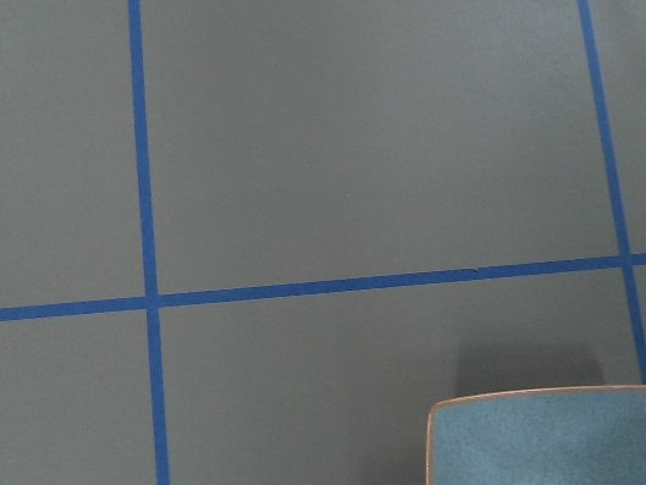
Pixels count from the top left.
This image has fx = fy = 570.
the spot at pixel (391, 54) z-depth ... 0.502 metres
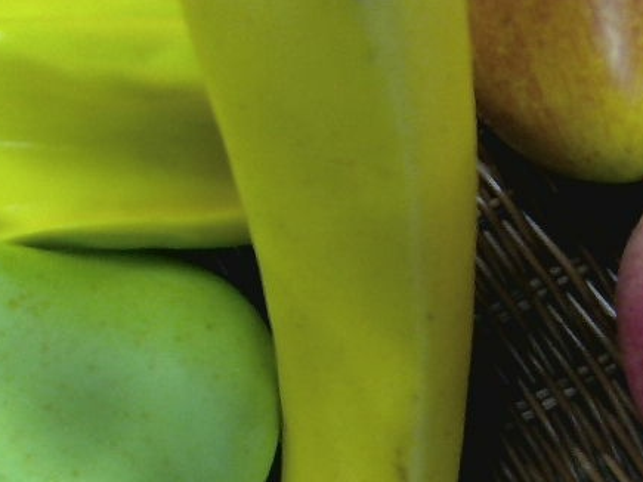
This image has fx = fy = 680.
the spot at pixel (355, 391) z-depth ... 0.112 metres
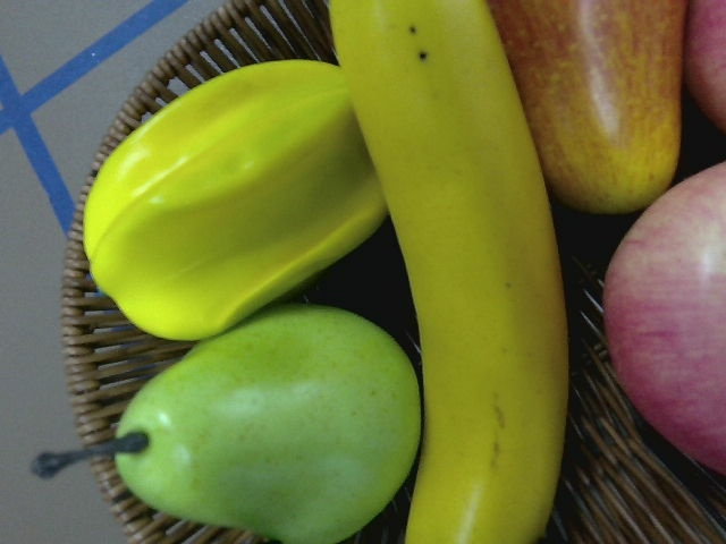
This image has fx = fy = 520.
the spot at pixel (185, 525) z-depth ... 0.171 metres
